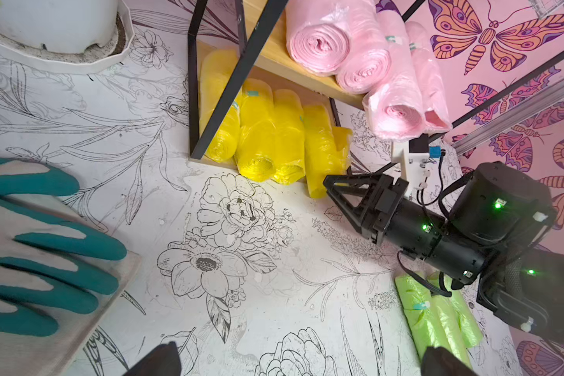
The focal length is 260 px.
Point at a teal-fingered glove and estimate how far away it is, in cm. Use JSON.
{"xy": [23, 246], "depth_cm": 19.6}
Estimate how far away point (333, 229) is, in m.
0.44
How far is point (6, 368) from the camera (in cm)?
18.7
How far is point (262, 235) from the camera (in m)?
0.36
